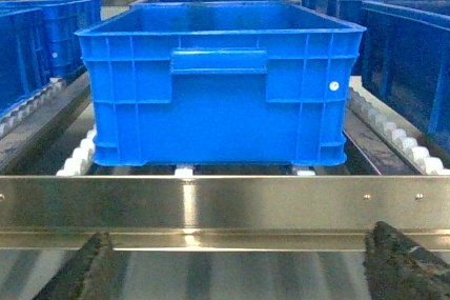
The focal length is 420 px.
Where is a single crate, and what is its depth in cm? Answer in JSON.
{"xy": [217, 81], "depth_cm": 46.2}
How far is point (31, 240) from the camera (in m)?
0.482
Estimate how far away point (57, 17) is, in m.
0.912
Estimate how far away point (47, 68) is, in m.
0.923
